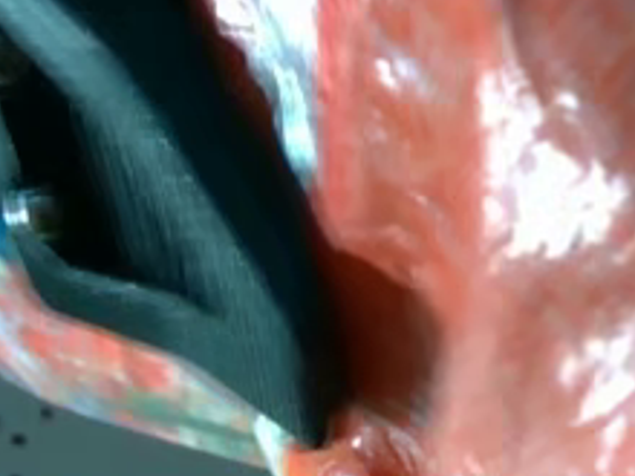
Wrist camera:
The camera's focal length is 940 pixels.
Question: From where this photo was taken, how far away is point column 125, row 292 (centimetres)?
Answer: 11.3 centimetres

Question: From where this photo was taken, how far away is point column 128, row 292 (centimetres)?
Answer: 11.3 centimetres

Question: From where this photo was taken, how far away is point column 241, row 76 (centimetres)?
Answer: 9.0 centimetres

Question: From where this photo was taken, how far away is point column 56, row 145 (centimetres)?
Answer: 12.0 centimetres

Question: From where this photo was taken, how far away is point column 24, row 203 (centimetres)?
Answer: 12.4 centimetres

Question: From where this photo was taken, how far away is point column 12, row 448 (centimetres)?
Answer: 42.5 centimetres

